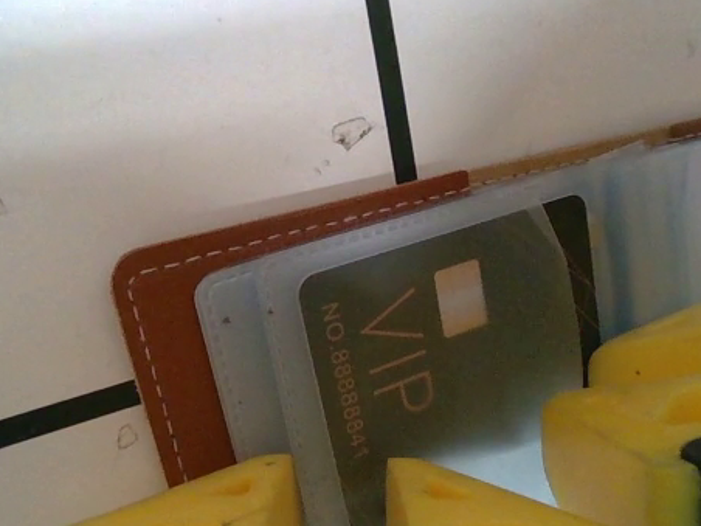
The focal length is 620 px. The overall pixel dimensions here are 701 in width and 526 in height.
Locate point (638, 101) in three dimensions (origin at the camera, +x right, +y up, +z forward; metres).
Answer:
(0.054, 0.030, 0.116)

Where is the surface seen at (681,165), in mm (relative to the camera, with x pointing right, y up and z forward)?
(58, 17, 109)

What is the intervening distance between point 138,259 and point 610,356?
0.255ft

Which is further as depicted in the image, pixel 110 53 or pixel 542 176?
pixel 542 176

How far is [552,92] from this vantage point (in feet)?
0.355

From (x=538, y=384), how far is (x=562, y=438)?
15 millimetres

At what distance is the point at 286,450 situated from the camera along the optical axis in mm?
92

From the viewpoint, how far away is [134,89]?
82 millimetres

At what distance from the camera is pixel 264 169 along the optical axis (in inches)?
3.58

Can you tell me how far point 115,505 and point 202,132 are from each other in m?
0.056

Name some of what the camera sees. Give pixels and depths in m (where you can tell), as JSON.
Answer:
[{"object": "tiled table", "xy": [148, 42], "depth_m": 0.082}, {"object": "clear sleeve", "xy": [242, 354]}, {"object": "card holder", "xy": [165, 354], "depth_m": 0.086}]

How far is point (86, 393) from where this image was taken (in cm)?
8.6

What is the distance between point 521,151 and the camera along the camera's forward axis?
0.108m

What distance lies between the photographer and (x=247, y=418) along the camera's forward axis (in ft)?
0.293

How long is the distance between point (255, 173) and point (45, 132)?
0.094ft

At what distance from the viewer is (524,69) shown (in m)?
0.106

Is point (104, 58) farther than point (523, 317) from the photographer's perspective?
No

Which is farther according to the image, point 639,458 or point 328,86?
point 328,86
